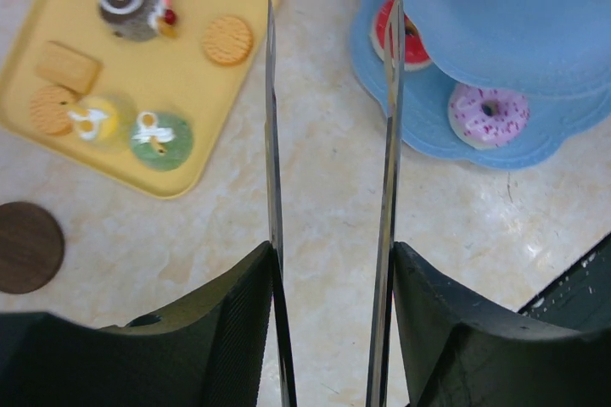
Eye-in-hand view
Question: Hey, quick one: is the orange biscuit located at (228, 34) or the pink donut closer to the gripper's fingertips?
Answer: the pink donut

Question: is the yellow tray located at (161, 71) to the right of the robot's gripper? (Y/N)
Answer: N

